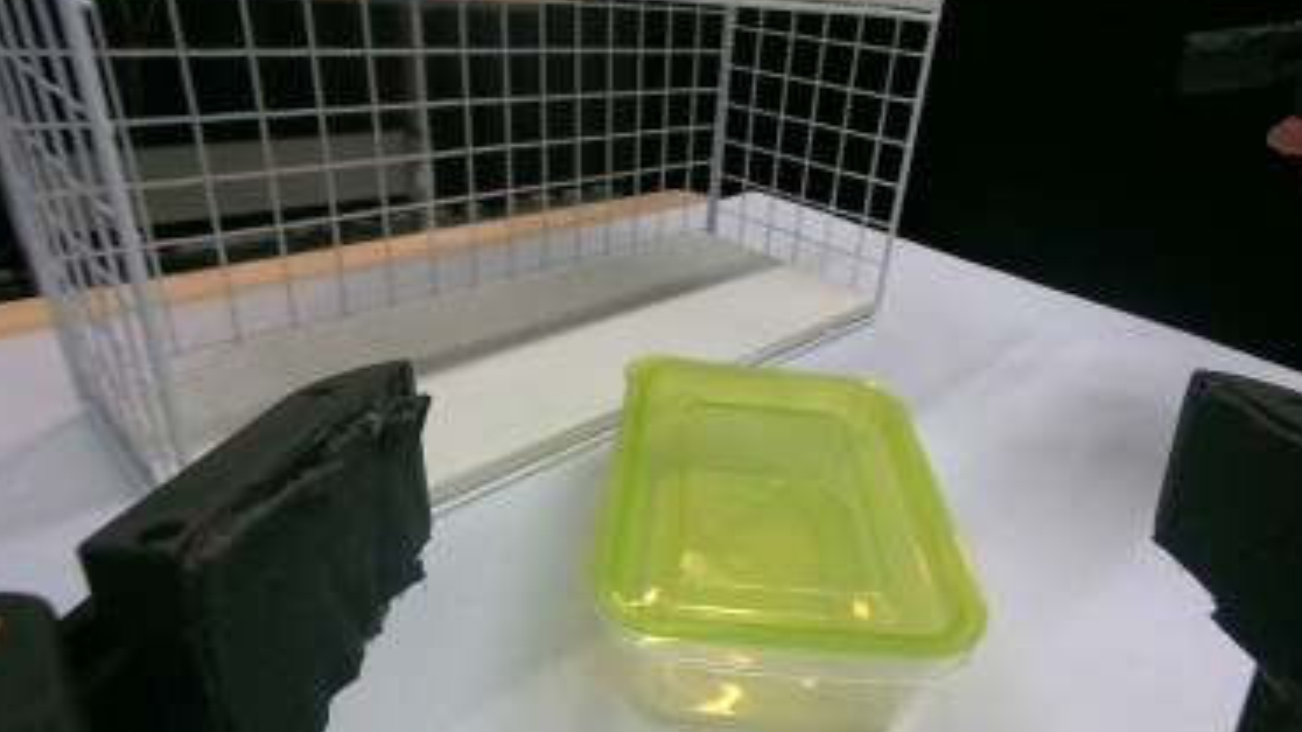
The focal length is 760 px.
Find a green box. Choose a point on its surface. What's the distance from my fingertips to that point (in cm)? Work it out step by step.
Where the fingertips would meet: pixel (786, 418), depth ≈ 11.4 cm
Green box: pixel (775, 537), depth ≈ 29.7 cm
Forward = object depth - fingertip depth = 29.7 - 11.4 = 18.3 cm
Right of the fingertips ≈ 1.1 cm
Down from the fingertips ≈ 5.8 cm
Straight-line distance = √(forward² + right² + down²) = √(18.3² + 1.1² + 5.8²) = 19.2 cm
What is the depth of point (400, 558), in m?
0.09
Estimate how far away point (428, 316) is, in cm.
40.9
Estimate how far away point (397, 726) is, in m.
0.21
